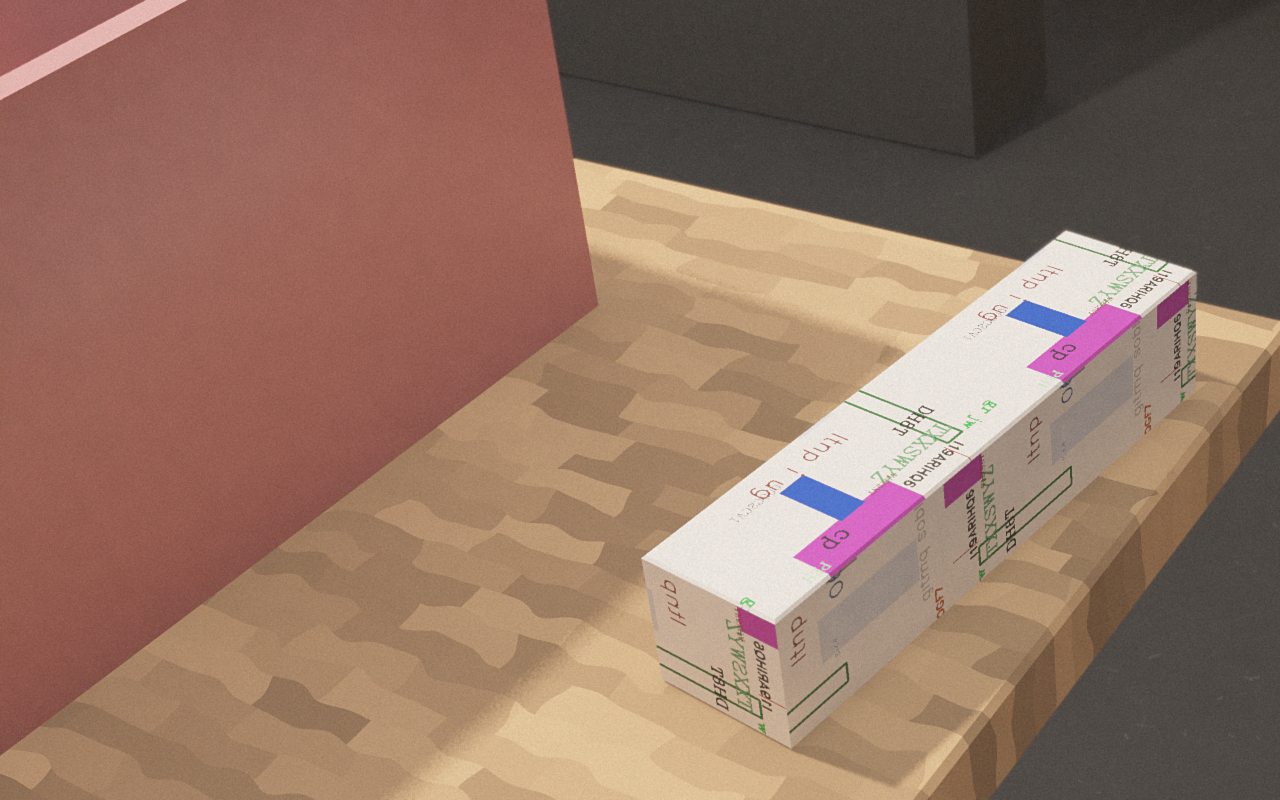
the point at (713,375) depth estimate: 70.4 centimeters
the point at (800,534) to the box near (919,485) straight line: 3.5 centimeters
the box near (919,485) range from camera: 57.2 centimeters
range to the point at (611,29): 237.6 centimeters
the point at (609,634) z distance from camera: 60.6 centimeters
